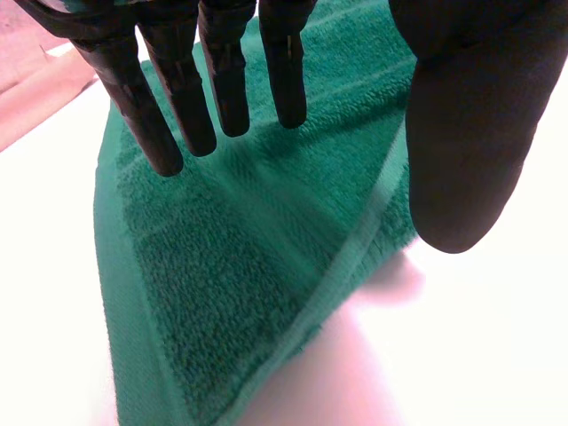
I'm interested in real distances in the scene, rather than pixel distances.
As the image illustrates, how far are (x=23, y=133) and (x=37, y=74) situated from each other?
0.222 ft

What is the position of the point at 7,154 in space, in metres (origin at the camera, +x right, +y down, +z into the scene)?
(-0.234, -0.052, 0.291)

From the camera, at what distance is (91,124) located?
0.294 meters

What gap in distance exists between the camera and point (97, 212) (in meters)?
0.205

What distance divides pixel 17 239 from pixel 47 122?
0.165m

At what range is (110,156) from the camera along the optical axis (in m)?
0.235

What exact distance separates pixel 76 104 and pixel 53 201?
0.159 m

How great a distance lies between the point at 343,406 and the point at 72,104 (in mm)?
363

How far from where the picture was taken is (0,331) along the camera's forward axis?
164 millimetres

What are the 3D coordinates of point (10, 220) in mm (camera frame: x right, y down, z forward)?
(-174, 3, 219)

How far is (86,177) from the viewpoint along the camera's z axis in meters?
0.235

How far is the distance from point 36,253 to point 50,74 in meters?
0.235

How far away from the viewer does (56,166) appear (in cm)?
25.6

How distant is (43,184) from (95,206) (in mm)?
68

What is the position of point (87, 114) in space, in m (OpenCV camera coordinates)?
(-0.179, -0.093, 0.314)

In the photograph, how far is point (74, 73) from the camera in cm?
35.1

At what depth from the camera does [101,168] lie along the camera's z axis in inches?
9.02

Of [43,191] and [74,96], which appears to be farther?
[74,96]

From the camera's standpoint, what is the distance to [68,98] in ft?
1.137

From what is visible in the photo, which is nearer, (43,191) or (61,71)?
(43,191)
